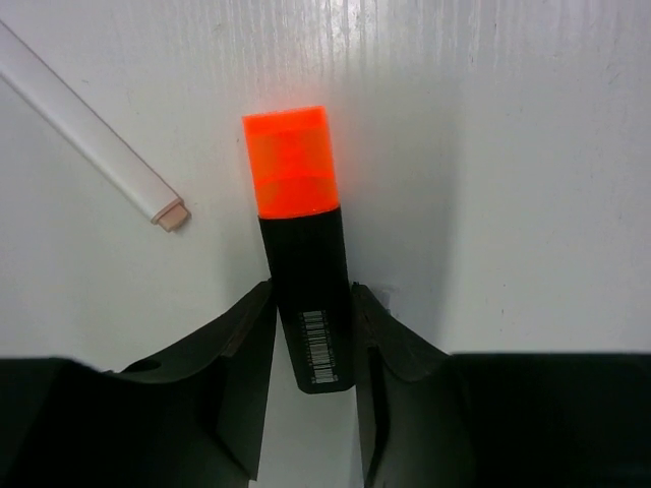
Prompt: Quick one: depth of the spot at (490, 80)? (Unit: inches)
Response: 5

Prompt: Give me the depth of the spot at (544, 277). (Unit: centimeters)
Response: 14

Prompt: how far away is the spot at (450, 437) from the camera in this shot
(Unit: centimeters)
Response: 4

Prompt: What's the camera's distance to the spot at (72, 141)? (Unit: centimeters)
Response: 13

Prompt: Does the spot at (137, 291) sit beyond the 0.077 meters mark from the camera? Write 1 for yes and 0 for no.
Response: 1

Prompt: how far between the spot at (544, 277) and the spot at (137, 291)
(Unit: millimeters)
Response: 153

